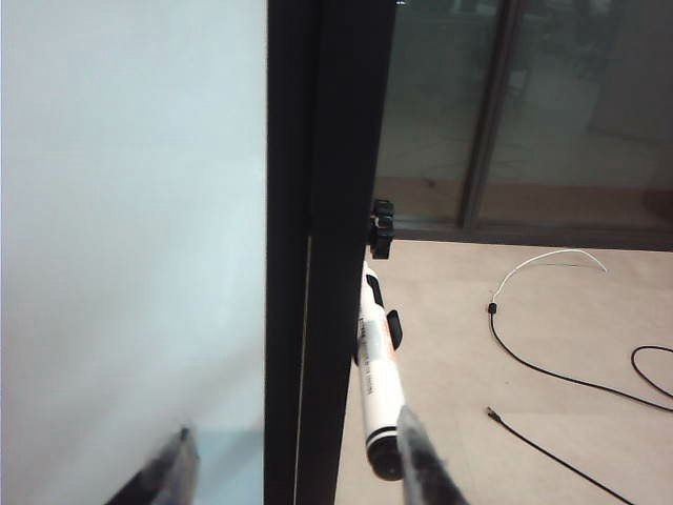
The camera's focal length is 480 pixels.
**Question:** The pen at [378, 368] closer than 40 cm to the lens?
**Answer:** yes

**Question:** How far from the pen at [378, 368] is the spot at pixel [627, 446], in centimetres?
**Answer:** 130.4 cm

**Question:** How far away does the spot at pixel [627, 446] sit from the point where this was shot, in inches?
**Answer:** 46.8 in

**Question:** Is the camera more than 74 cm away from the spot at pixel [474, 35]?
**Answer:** yes

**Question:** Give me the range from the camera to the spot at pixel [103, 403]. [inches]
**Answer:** 8.6 in

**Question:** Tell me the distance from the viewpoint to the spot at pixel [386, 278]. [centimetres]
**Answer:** 178.6 cm

